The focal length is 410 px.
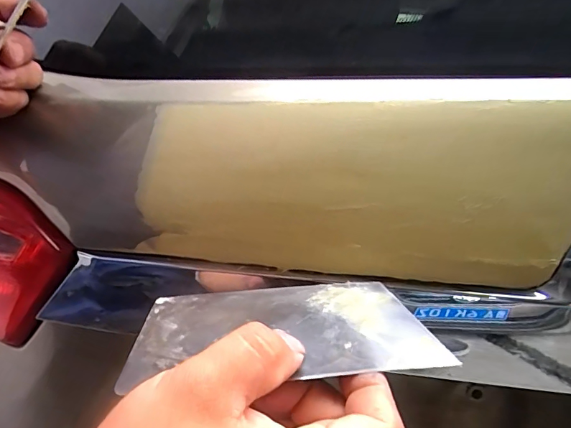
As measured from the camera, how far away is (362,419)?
142 mm

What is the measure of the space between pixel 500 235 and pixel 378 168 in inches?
2.95

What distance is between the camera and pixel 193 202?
0.253 meters

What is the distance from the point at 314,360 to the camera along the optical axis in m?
0.171

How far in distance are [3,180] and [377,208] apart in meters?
0.267

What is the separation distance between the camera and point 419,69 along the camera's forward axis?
0.841 ft

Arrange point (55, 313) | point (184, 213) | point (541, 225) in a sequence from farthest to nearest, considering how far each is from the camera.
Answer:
1. point (55, 313)
2. point (184, 213)
3. point (541, 225)

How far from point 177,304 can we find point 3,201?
172 millimetres

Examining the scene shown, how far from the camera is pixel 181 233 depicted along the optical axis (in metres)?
0.257

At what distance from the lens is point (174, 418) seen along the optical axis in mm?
128

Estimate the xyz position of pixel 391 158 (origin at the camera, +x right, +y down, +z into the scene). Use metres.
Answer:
(0.060, -0.032, 0.234)

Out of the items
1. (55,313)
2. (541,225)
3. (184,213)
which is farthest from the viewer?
(55,313)

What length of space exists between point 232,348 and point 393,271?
12.5 centimetres

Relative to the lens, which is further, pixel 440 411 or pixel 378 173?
pixel 440 411

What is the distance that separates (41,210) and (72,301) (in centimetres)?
6.8

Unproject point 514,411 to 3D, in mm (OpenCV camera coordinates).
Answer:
(165, 142, 297)

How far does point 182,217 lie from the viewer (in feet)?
0.838

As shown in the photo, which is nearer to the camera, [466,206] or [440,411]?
[466,206]

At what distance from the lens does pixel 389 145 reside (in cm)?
23.4

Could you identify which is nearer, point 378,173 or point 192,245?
point 378,173

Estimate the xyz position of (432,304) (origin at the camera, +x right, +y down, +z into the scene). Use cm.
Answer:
(8.6, 5.2, 23.9)

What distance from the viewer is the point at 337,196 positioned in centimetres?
23.5

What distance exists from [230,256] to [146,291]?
0.229 ft
